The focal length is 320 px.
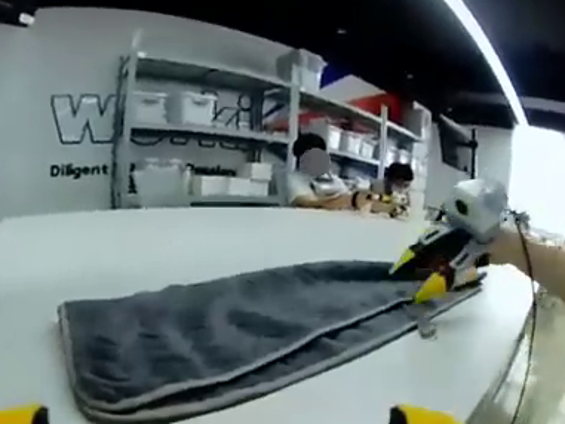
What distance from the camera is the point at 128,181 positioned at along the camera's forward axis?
209.2 cm

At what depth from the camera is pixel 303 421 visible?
0.570 ft

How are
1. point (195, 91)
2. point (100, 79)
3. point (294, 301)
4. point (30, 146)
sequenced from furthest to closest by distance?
point (195, 91)
point (100, 79)
point (30, 146)
point (294, 301)

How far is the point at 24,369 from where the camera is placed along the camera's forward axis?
0.159 meters

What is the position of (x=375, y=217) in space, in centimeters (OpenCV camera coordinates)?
(49.1, 1.4, 159.0)

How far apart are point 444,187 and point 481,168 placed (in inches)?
39.85

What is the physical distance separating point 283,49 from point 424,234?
3.763 metres

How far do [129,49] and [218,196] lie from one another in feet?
5.513

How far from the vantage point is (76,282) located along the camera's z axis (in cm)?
35.5

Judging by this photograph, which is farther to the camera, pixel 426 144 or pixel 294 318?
pixel 426 144

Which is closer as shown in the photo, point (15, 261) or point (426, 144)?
point (15, 261)

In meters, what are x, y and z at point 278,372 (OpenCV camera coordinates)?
(-0.001, 0.124, 0.220)

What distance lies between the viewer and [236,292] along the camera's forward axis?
33.7 cm

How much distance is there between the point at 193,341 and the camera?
0.229m

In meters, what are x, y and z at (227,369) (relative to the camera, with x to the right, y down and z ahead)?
(-0.038, 0.115, 0.204)

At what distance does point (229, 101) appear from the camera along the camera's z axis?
311.5 centimetres

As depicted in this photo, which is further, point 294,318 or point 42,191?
point 42,191

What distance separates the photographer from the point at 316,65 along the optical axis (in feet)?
9.937

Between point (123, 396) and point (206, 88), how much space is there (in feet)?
10.379

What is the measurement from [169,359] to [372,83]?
17.269 ft

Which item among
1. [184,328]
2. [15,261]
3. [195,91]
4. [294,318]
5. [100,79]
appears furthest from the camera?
[195,91]

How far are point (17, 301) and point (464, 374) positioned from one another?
51.3 centimetres

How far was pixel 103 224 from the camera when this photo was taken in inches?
30.41
